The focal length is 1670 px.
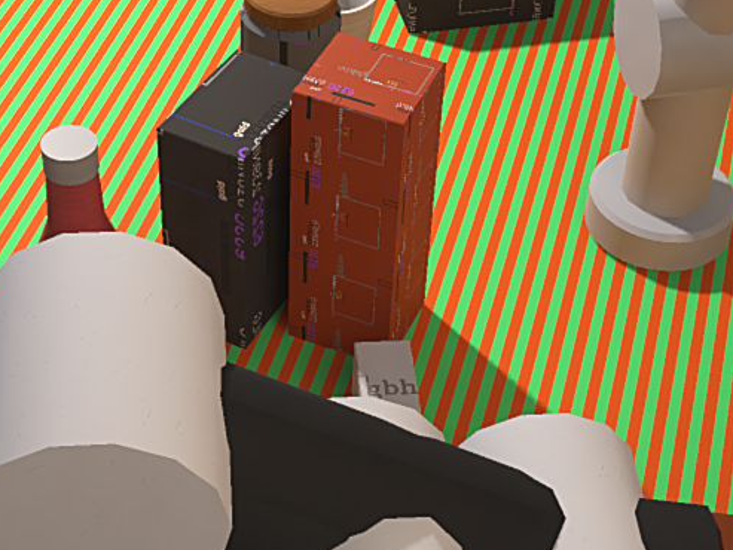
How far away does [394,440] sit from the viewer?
709mm

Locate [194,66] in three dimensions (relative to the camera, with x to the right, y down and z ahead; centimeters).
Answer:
(-13.7, -16.6, 131.9)

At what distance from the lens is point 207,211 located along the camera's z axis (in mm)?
1028

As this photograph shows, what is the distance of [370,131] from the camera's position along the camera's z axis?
963 millimetres

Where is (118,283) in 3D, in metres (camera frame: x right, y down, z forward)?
(-0.095, 0.003, 0.637)

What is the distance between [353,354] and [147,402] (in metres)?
0.50

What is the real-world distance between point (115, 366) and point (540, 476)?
25.0 centimetres

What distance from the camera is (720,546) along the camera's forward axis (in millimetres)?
778

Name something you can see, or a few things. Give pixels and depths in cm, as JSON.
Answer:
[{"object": "box", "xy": [232, 186], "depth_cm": 100.3}]

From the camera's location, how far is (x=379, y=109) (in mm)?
959

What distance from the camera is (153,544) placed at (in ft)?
2.04

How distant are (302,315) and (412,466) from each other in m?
0.39

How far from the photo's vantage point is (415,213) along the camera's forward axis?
1.04 m

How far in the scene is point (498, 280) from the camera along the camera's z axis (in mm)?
1155
